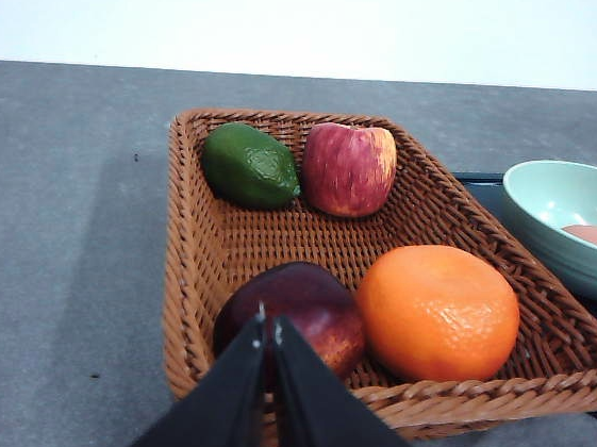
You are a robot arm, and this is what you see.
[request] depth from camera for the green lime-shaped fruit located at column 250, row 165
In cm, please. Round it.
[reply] In camera coordinates, the green lime-shaped fruit located at column 250, row 165 has a depth of 35 centimeters.
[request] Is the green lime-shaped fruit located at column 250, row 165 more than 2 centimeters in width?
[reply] Yes
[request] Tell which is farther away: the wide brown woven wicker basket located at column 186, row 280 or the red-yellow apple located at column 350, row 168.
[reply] Looking at the wide brown woven wicker basket located at column 186, row 280 and the red-yellow apple located at column 350, row 168, the one further back is the red-yellow apple.
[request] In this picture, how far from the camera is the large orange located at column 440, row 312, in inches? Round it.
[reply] The large orange located at column 440, row 312 has a depth from the camera of 9 inches.
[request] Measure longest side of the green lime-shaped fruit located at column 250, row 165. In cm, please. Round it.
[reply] The overall length of the green lime-shaped fruit located at column 250, row 165 works out to 8 centimeters.
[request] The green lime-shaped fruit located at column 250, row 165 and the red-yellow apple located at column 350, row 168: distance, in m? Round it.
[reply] The 3D distance between the green lime-shaped fruit located at column 250, row 165 and the red-yellow apple located at column 350, row 168 comes to 0.07 meters.
